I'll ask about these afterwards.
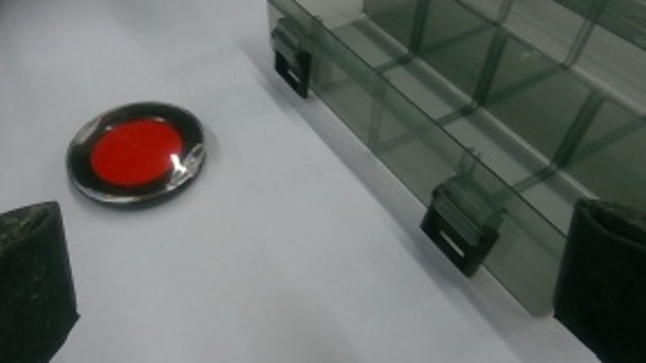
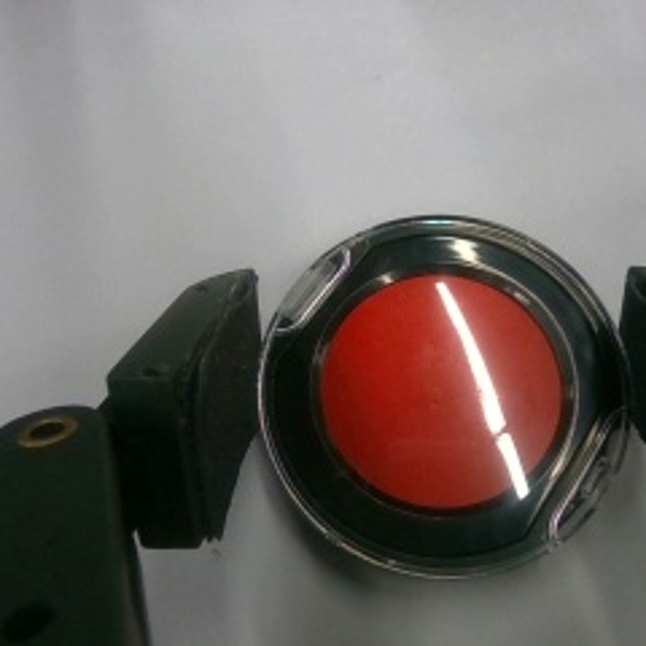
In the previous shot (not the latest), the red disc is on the left.
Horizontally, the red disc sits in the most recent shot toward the right.
